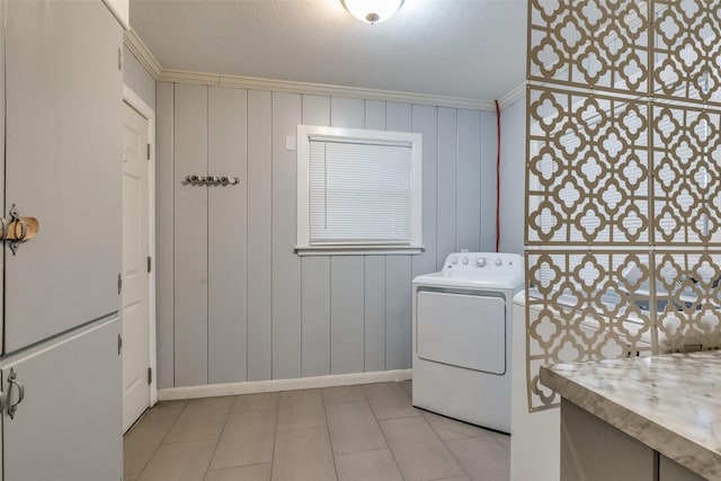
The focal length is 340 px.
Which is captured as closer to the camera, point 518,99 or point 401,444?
point 401,444

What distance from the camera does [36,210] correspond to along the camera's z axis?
35.0 inches

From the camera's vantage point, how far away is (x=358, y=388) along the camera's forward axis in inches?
110

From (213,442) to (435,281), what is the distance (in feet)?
5.64

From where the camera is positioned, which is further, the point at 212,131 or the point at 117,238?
the point at 212,131

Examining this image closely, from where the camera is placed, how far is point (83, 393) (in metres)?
1.08

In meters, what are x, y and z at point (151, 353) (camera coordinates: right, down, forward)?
(-1.52, 0.82, 2.49)

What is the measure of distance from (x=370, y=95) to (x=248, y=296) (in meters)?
1.94

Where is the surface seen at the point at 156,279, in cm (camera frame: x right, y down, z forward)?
(-151, 29, 254)

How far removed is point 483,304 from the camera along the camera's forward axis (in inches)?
86.2

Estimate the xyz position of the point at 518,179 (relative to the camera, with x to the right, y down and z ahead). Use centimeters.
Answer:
(134, -51, 289)

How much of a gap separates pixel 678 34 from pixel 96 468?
2.08 metres

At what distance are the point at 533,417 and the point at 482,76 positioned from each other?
2.36 metres

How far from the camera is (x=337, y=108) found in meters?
2.85

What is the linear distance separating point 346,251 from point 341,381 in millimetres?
1074

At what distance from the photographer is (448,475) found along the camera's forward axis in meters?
1.75

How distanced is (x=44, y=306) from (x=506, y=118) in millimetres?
3282

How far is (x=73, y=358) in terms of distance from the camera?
3.41ft

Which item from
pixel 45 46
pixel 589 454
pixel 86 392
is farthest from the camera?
pixel 86 392

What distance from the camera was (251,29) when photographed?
2.06 meters

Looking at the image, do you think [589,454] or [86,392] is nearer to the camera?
[589,454]

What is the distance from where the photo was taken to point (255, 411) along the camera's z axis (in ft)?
7.95

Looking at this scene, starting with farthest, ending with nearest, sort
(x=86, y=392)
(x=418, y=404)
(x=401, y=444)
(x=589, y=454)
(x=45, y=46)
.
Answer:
(x=418, y=404), (x=401, y=444), (x=86, y=392), (x=45, y=46), (x=589, y=454)
